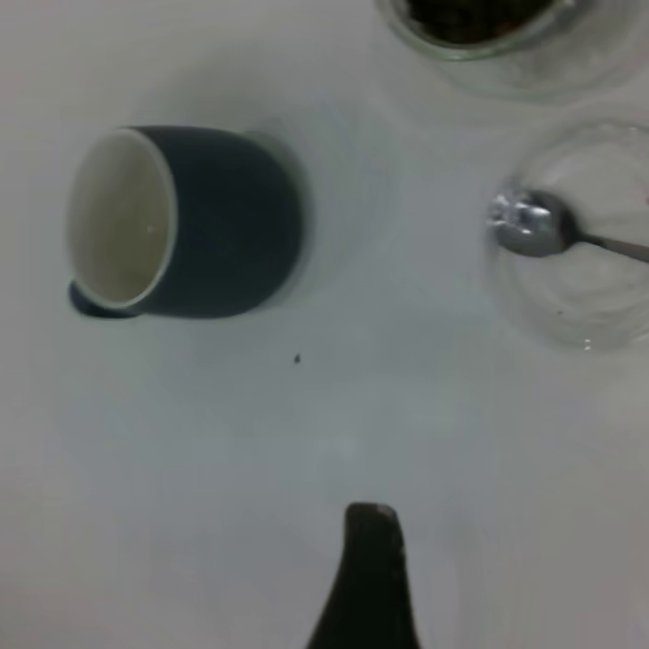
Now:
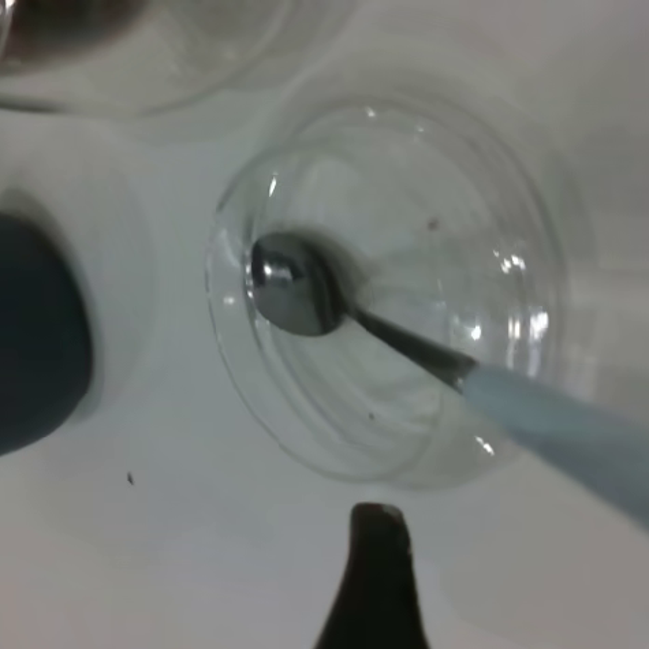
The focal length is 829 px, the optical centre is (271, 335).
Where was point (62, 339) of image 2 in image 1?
[288, 242]
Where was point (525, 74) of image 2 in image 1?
out of view
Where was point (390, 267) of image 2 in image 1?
[610, 221]
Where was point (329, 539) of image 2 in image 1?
[495, 397]
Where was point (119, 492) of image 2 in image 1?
[279, 369]
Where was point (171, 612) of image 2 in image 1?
[302, 463]
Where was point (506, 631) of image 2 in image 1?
[627, 451]
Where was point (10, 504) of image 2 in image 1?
[126, 382]
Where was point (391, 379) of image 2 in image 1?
[587, 290]
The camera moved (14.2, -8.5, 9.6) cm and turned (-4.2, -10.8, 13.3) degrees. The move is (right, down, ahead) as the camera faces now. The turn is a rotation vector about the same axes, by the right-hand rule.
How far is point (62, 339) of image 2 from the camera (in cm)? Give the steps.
Match in image 1: (288, 242)
Lens distortion: small
Corrected for the turn = (288, 242) rotated by (4.2, 10.8, -13.3) degrees = (417, 158)
Shift in x = 417 - 62 = 355 px
Pixels from centre = 417 - 271 = 146 px
Depth = (focal length * move right - pixels from centre * move ahead) / shift = (829 * 14.2 - 146 * 9.6) / 355 = (11771.8 - 1401.6) / 355 = 10370.2 / 355 = 29.2 cm
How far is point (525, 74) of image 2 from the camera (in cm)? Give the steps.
Match in image 1: out of view, so can't triangulate
Estimated depth: about 15.2 cm
